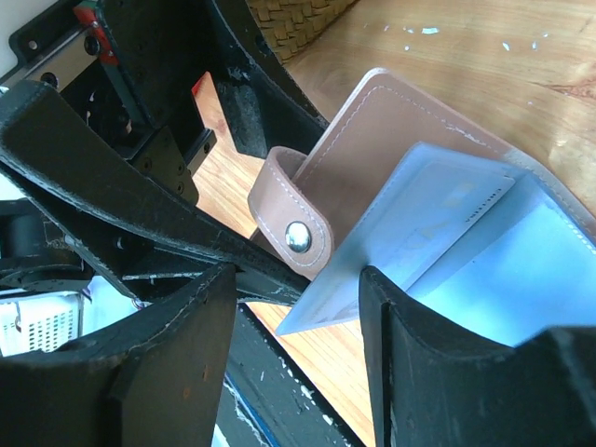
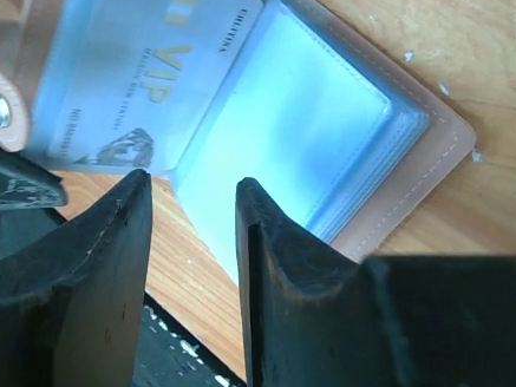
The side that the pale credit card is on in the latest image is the left.
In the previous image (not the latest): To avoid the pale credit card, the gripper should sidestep left.
